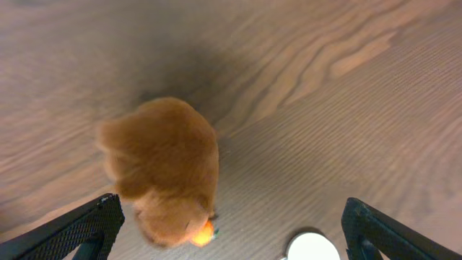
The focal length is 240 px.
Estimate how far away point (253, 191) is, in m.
0.241
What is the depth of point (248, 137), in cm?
25.4
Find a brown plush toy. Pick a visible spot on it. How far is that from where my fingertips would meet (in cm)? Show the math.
Where the fingertips would meet: at (228, 215), depth ≈ 9.5 cm
Brown plush toy: at (157, 141), depth ≈ 17.1 cm
Ahead = object depth - fingertip depth = 17.1 - 9.5 = 7.6 cm
Right of the fingertips ≈ -5.2 cm
Down from the fingertips ≈ -2.5 cm
Straight-line distance = √(ahead² + right² + down²) = √(7.6² + (-5.2)² + (-2.5)²) = 9.5 cm
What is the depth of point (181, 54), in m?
0.272
